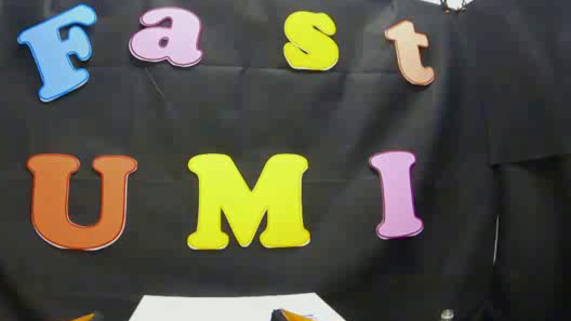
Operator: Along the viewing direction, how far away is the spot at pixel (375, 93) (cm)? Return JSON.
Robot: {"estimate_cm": 111.3}
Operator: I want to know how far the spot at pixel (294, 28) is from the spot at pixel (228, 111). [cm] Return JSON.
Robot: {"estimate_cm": 41.4}
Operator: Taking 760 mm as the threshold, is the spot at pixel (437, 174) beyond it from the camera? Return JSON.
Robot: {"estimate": true}
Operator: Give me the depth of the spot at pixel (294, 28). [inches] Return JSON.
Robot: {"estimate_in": 43.3}
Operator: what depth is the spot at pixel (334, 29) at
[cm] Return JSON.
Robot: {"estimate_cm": 114.0}
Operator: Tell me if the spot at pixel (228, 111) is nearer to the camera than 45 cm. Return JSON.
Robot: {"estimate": false}
